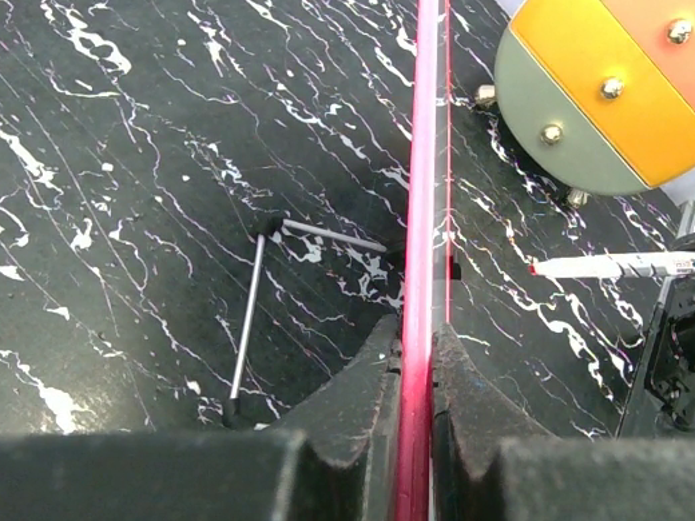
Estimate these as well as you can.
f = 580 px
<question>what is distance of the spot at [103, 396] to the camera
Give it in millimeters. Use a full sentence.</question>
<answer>By my estimate, the spot at [103, 396] is 332 mm from the camera.</answer>
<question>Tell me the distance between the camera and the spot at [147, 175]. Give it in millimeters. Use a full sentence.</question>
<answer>The spot at [147, 175] appears at a camera distance of 403 mm.</answer>
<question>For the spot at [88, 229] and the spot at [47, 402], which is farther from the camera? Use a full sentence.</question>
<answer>In terms of distance to the camera, between the spot at [88, 229] and the spot at [47, 402] the larger belongs to the spot at [88, 229].</answer>
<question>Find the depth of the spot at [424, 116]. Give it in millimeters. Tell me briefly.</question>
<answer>The depth of the spot at [424, 116] is 148 mm.</answer>
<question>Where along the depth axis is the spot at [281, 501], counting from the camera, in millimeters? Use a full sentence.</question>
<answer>From where the picture was taken, the spot at [281, 501] is about 34 mm away.</answer>
